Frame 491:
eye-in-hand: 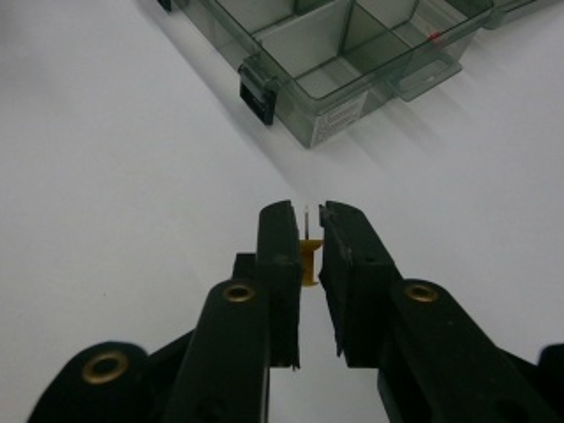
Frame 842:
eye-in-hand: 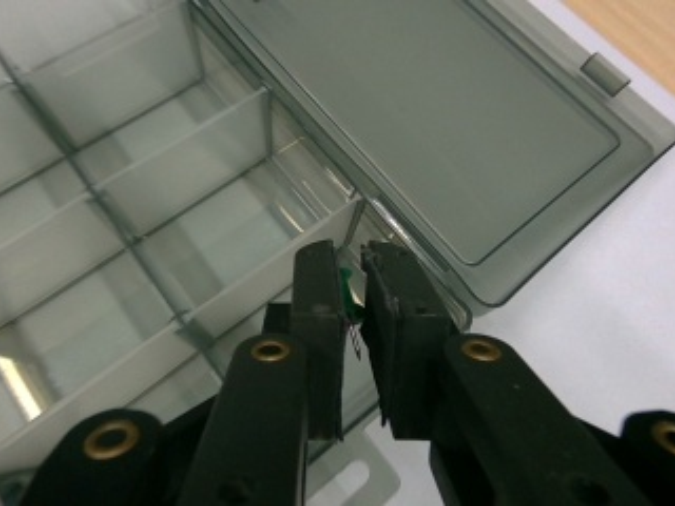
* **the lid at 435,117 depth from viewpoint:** 0.197 m.
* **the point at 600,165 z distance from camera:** 0.196 m.
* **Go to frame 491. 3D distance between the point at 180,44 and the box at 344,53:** 0.105 m.
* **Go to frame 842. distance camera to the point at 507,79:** 0.208 m.
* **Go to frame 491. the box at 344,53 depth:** 0.239 m.
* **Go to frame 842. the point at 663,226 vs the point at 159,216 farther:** The point at 663,226.
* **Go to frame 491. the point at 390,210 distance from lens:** 0.199 m.
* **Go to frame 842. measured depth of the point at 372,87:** 0.199 m.
